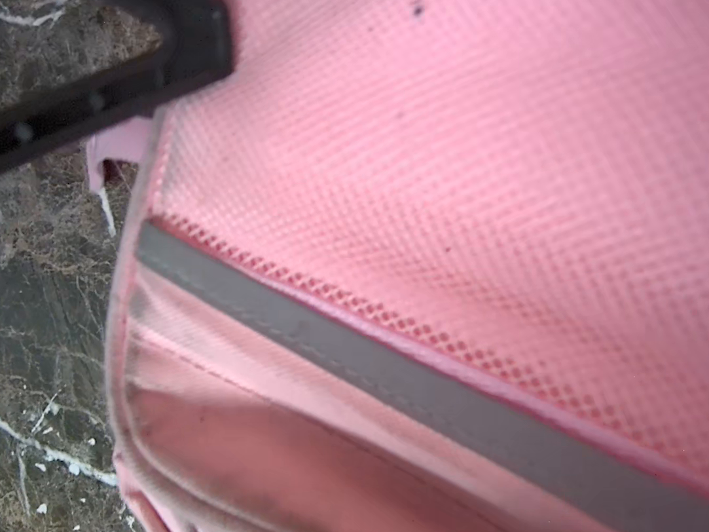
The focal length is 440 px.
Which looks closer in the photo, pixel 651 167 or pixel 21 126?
pixel 651 167

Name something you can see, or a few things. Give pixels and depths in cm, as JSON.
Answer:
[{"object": "bag", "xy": [560, 160], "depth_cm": 6.8}]

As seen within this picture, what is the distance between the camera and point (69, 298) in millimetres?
260

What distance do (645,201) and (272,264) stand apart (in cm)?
6.6

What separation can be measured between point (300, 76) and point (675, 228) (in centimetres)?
6.7

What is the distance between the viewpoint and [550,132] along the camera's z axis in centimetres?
6.9

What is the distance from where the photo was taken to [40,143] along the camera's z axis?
0.291ft

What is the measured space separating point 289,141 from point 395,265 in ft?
0.102

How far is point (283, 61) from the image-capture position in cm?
9.0

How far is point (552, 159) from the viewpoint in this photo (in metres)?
0.068

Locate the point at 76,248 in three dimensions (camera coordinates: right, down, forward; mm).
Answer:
(-159, -7, 262)

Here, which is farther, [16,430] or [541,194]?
[16,430]

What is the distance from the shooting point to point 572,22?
0.069 m

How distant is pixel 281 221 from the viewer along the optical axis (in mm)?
91

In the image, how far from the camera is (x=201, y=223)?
0.101 m

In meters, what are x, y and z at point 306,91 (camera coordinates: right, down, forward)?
(-0.009, -0.030, 0.088)

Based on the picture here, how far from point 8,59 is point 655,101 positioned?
1.189ft

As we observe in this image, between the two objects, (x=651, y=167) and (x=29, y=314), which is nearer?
(x=651, y=167)
